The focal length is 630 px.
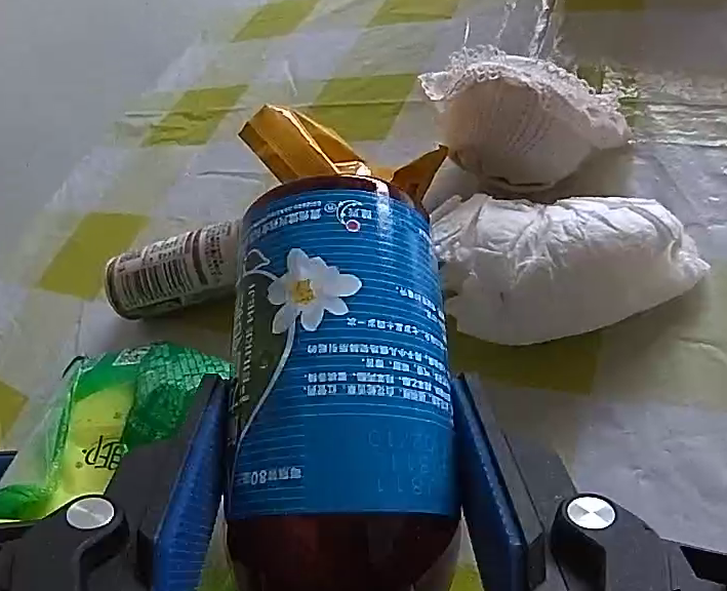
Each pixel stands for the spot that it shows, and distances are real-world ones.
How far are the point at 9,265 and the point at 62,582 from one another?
0.334m

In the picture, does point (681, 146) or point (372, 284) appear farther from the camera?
point (681, 146)

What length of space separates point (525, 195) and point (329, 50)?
187 millimetres

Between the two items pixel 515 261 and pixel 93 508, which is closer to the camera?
pixel 93 508

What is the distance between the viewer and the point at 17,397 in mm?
264

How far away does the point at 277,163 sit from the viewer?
0.217 metres

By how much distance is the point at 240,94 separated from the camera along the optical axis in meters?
0.366

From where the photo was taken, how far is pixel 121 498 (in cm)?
8.7

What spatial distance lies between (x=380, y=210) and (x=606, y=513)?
0.224 feet

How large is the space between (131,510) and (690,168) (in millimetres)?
219

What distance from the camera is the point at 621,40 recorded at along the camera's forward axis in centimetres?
27.6

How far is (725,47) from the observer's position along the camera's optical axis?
0.248 m

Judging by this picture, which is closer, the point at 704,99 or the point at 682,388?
the point at 682,388

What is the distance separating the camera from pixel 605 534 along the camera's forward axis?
0.075 metres

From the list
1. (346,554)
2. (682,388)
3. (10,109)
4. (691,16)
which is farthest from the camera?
(10,109)

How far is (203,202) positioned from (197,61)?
172 mm

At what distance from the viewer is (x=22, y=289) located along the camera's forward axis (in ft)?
1.047

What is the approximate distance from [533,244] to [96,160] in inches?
12.24

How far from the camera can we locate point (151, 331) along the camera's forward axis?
261 millimetres

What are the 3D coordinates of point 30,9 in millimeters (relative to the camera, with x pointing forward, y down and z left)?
(522, -281, 334)

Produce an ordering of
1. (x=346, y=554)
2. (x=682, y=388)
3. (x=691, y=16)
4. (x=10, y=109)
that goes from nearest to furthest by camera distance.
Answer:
(x=346, y=554), (x=682, y=388), (x=691, y=16), (x=10, y=109)

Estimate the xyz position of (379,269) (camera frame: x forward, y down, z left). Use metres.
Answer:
(0.113, -0.005, -0.003)

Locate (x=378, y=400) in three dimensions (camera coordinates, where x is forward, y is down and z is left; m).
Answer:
(0.101, 0.017, -0.003)
